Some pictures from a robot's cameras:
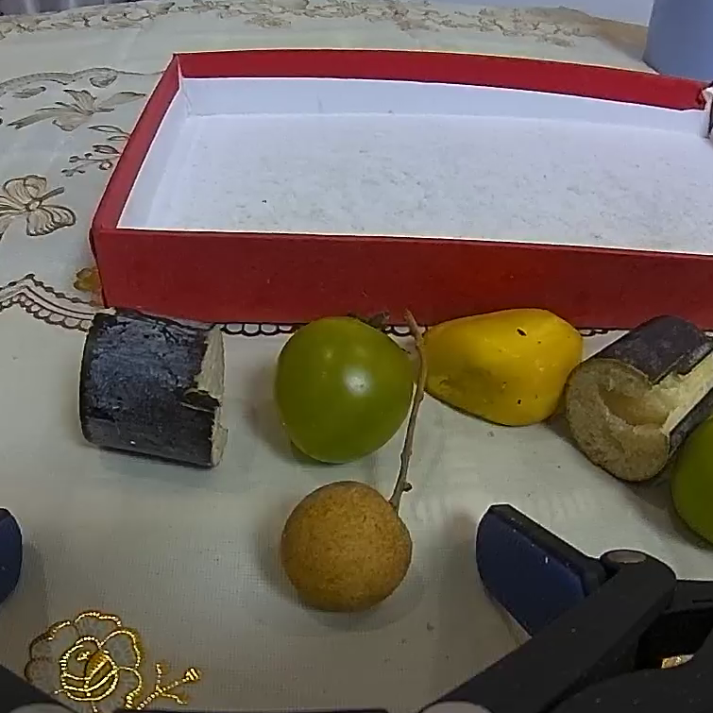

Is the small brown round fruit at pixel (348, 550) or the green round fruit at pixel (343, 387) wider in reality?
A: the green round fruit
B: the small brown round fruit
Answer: A
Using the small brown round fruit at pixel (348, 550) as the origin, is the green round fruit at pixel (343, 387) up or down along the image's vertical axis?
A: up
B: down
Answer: A
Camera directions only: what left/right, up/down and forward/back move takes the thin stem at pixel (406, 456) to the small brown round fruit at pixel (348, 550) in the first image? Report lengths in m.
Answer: left 0.020 meters, down 0.012 meters and back 0.040 meters
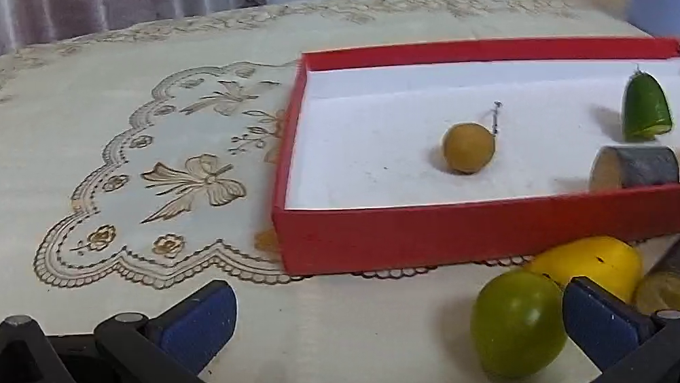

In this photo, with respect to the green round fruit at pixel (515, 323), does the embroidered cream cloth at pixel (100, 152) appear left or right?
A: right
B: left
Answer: B
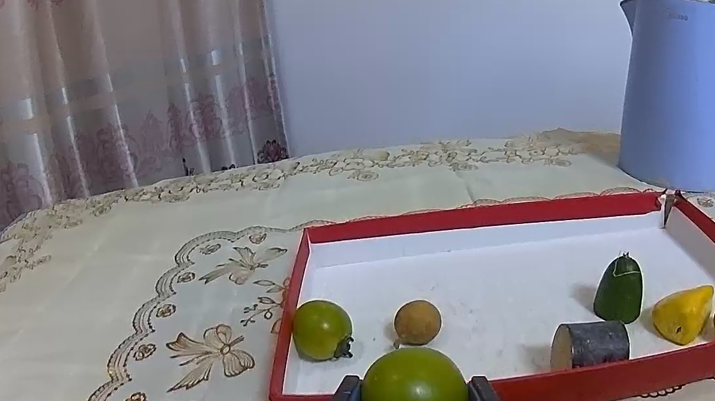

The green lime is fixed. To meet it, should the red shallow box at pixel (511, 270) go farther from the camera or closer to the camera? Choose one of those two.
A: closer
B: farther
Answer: A
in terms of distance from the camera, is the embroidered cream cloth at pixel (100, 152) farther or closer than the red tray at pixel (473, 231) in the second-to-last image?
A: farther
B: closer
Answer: A
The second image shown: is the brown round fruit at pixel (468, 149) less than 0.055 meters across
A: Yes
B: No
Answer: A
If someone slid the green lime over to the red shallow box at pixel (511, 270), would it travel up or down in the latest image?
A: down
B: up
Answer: B
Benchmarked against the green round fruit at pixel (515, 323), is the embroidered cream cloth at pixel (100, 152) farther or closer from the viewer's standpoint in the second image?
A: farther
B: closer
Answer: A
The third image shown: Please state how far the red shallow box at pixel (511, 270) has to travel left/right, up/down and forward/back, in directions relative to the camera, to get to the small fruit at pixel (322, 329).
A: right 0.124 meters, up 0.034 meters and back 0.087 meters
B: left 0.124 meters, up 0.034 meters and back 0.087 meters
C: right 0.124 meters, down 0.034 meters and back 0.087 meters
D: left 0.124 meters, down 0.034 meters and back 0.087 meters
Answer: D
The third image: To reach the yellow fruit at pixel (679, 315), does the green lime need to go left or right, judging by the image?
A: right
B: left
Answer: A
